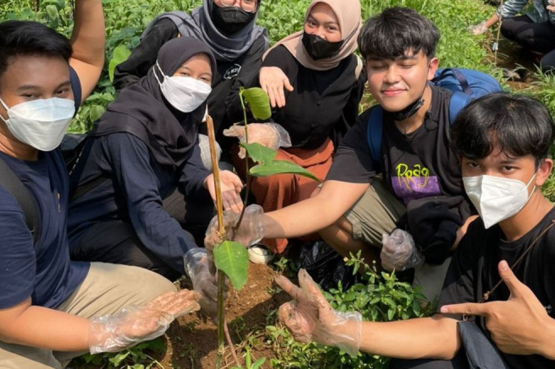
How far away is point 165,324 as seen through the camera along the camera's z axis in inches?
87.5

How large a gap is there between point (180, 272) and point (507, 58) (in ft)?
15.2

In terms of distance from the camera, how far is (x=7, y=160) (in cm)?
220

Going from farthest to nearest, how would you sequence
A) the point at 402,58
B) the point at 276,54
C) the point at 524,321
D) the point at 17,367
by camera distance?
the point at 276,54, the point at 402,58, the point at 17,367, the point at 524,321

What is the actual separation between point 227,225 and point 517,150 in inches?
38.7

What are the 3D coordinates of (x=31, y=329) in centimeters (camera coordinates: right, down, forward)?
(-82, 48, 215)

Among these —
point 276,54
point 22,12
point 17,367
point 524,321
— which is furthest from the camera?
point 22,12

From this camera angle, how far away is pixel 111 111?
9.51ft

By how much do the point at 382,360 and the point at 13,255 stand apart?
1411 millimetres

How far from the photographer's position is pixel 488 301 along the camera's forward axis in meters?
2.25

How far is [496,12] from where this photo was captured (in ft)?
21.3

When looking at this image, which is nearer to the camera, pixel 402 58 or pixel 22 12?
pixel 402 58

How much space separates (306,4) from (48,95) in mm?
3173

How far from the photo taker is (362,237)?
3.12 metres

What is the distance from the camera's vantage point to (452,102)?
282 cm

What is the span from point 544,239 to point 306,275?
2.54 ft

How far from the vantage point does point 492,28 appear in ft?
21.5

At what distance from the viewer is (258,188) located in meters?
3.40

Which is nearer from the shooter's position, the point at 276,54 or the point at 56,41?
the point at 56,41

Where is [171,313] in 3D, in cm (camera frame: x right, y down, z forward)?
(-36, 44, 221)

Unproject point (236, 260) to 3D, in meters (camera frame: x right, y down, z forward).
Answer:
(-0.12, 0.22, 1.84)

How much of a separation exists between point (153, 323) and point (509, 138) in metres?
1.33
